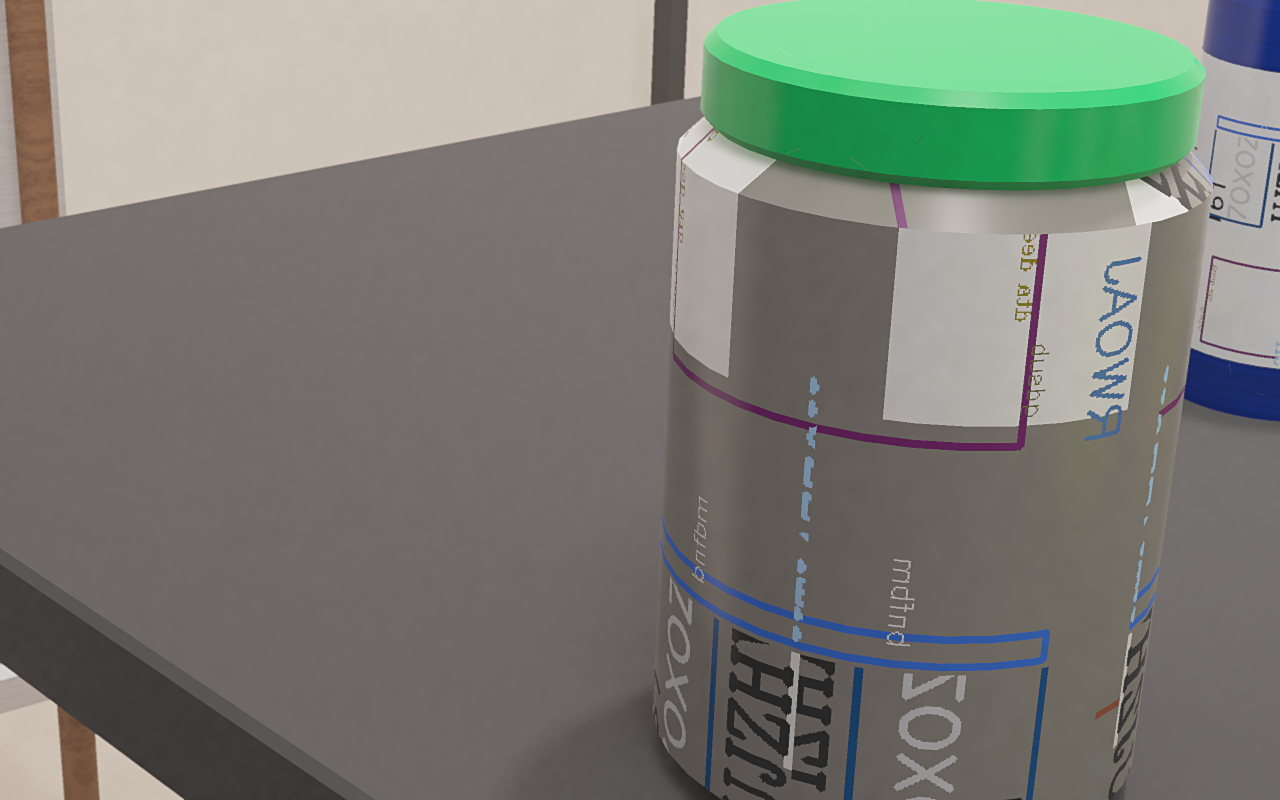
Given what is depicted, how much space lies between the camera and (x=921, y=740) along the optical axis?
0.333m

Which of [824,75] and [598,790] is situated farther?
[598,790]

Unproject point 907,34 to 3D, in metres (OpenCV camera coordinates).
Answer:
(0.044, -0.060, 0.339)

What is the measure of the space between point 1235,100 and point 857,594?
0.259 m

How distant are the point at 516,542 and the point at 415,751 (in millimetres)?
92

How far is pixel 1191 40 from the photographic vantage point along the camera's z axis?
4.175 meters

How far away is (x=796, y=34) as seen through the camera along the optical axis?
33.5 centimetres

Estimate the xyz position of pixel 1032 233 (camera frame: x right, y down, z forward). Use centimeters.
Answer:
(5.8, -2.5, 30.3)

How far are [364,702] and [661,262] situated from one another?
294mm

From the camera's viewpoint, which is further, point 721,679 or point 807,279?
point 721,679

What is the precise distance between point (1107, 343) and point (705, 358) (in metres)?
0.064

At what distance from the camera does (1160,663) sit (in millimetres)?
418

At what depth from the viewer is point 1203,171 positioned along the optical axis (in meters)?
0.335

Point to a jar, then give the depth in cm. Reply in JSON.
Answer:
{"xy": [923, 398], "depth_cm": 31.2}

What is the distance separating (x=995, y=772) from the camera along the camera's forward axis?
33.7cm

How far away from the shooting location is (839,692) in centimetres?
33.3

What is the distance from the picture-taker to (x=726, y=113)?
32.4 cm

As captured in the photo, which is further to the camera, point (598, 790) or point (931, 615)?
point (598, 790)
